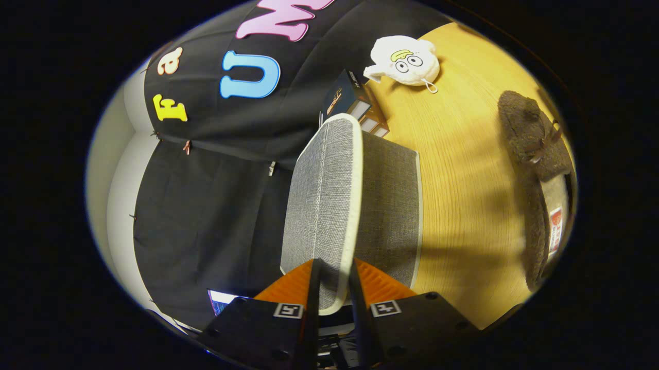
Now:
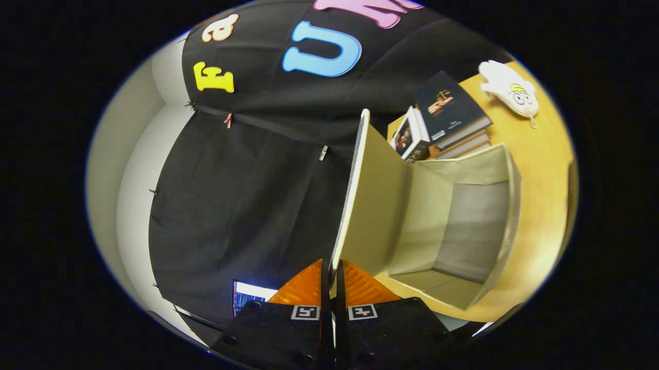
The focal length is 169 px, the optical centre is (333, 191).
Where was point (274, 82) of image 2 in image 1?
[218, 108]
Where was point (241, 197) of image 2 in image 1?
[204, 216]
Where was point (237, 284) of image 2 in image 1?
[211, 293]
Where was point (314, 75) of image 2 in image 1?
[248, 98]
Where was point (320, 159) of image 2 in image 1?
[269, 175]
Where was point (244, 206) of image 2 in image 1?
[207, 224]
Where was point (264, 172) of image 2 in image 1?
[221, 191]
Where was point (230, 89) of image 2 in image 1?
[184, 118]
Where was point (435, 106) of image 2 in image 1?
[331, 106]
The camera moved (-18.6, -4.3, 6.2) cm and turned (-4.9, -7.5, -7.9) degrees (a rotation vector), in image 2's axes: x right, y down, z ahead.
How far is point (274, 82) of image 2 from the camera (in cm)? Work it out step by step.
Same point in image 1: (218, 108)
Lens distortion: too large to triangulate
Depth ~ 63.8 cm
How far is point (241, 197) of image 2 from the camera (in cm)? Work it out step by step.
Same point in image 1: (204, 216)
Lens distortion: too large to triangulate
Depth ~ 90.9 cm
